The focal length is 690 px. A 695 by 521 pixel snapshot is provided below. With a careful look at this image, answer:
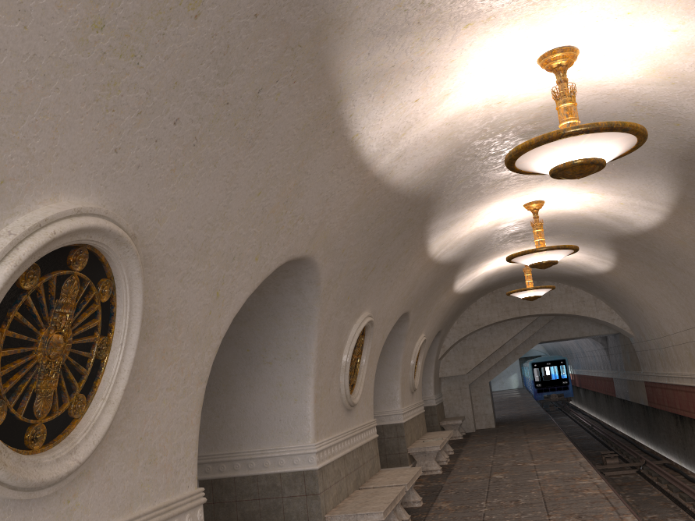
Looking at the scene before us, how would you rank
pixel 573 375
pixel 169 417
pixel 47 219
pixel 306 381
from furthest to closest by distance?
pixel 573 375
pixel 306 381
pixel 169 417
pixel 47 219

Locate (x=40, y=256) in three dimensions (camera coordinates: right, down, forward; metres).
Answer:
(-1.18, -0.02, 2.67)

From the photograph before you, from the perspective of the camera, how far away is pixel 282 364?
7074mm

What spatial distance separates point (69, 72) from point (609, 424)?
28.7 metres

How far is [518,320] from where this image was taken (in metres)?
19.8

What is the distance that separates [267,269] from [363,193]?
52.1 inches

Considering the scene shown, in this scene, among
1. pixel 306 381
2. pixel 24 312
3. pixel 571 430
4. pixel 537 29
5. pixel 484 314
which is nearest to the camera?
pixel 24 312

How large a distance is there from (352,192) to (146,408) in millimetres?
2652

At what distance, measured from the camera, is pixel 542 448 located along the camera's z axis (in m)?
14.6

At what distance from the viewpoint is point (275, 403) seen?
23.4 ft

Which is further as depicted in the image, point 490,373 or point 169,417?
point 490,373

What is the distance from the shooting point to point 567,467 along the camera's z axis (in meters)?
11.5

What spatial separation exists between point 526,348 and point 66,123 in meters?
19.9

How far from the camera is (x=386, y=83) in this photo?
4.59 metres

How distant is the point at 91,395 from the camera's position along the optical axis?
3259mm

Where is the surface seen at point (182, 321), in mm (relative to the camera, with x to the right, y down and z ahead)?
(-969, 359, 4062)

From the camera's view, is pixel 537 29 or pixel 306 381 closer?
pixel 537 29

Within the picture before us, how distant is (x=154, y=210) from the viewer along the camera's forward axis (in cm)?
341

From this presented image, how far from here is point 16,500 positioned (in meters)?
2.79

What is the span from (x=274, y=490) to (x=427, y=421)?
12011mm

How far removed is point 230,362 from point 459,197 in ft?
10.9

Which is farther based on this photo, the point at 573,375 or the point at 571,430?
the point at 573,375

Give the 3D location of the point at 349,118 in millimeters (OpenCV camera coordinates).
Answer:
(16, -955, 4676)
